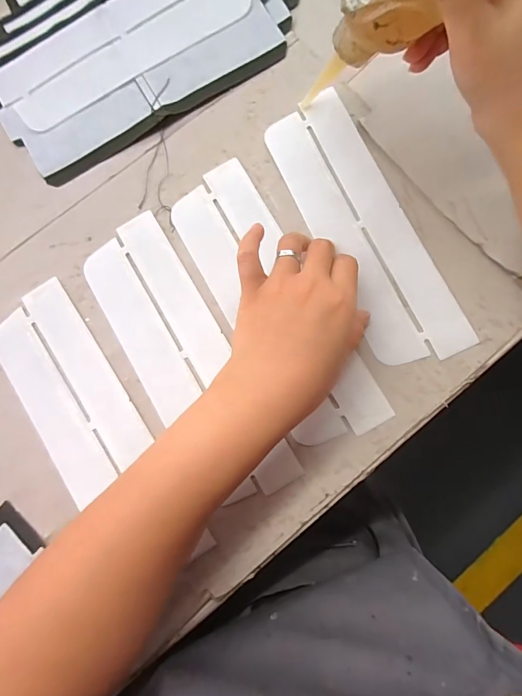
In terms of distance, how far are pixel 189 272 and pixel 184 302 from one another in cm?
2.4

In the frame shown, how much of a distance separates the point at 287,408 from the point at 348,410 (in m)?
0.084

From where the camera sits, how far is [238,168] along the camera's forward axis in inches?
11.96

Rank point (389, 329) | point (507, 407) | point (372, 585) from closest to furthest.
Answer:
point (372, 585)
point (389, 329)
point (507, 407)

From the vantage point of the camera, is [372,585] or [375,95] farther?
[375,95]

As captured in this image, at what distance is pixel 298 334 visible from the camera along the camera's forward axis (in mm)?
211

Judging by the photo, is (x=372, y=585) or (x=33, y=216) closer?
(x=372, y=585)

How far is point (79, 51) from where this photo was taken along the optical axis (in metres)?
0.312

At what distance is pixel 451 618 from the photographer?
19.9cm

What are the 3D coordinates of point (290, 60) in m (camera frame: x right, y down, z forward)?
(0.024, -0.236, 0.314)

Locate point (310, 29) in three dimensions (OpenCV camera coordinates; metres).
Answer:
(0.041, -0.265, 0.316)

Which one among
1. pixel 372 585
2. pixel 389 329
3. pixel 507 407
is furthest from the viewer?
pixel 507 407

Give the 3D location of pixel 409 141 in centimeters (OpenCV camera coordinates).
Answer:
(11.6, -16.3, 30.3)

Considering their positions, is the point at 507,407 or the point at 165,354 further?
the point at 507,407

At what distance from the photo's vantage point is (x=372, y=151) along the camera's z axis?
300 millimetres

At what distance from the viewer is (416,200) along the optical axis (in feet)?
0.970

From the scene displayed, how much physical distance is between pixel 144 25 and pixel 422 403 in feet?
1.218

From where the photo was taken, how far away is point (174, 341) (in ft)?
0.939

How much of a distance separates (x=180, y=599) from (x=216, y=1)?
0.451 metres

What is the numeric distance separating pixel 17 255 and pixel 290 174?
22.5 centimetres

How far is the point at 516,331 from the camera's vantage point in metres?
0.277

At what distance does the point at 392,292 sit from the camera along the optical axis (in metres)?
0.287

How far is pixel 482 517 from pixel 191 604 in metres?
0.989
